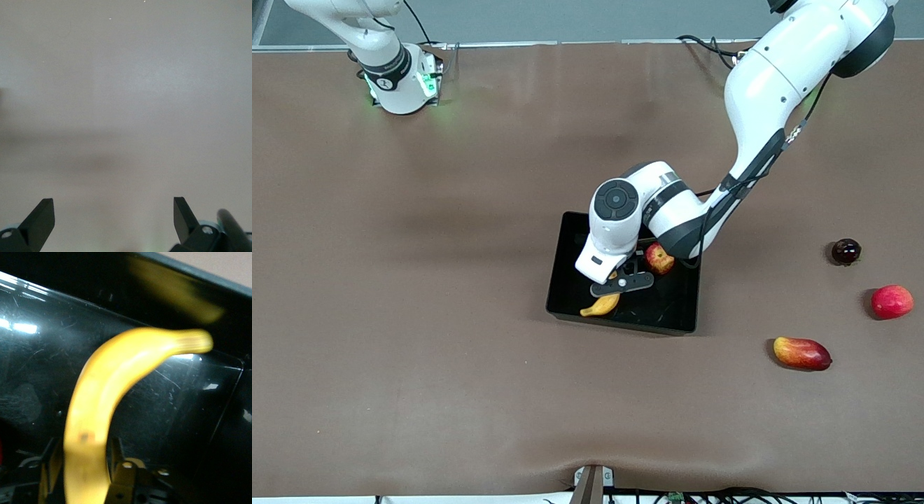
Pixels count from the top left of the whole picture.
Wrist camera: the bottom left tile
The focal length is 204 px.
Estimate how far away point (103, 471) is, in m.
0.127
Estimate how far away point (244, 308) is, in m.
0.101
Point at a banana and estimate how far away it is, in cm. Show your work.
Location: (101, 404)
Opposite edges: (64, 476), (166, 330)
Apparent span = √((166 - 64)² + (476 - 330)²) = 178 px
Real span ≈ 11.7 cm
Distance from the camera = focal length × real span / apparent span = 204 × 11.7 / 178 = 13.4 cm
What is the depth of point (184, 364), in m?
0.192
